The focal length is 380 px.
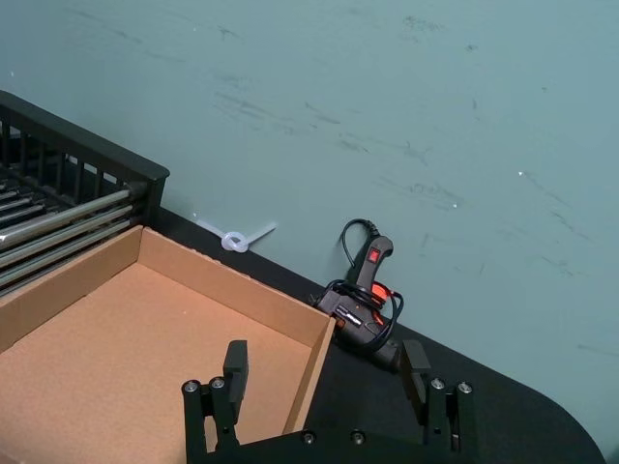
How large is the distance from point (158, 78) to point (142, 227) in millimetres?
177

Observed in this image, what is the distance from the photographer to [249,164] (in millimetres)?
415

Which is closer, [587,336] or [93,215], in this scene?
[93,215]

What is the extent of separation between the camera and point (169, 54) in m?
0.400

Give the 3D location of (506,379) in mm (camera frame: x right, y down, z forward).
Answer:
(212, 155, 412)

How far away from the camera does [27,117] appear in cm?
35.3

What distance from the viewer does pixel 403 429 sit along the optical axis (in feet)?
1.002

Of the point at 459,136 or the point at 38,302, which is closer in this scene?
the point at 38,302

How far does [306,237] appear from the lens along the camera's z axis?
0.426 meters

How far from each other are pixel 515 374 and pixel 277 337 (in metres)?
0.271

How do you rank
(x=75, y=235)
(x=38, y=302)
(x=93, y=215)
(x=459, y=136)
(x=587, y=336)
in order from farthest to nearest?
(x=587, y=336), (x=459, y=136), (x=93, y=215), (x=75, y=235), (x=38, y=302)

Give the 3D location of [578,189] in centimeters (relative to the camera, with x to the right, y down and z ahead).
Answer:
(23.5, -4.2, 33.2)

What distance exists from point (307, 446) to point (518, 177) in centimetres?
31.1

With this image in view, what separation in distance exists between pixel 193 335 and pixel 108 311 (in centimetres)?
6.9

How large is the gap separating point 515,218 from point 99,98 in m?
0.476

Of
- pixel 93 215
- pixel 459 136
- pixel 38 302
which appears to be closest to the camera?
pixel 38 302

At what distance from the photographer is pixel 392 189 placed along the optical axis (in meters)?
0.379

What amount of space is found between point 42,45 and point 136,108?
142mm

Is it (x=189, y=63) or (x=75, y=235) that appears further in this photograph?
(x=189, y=63)

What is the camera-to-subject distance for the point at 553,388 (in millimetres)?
407

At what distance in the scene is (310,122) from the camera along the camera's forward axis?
1.240 ft

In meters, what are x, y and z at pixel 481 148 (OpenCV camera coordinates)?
(0.153, -0.081, 0.342)

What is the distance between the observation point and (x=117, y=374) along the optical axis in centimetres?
25.8
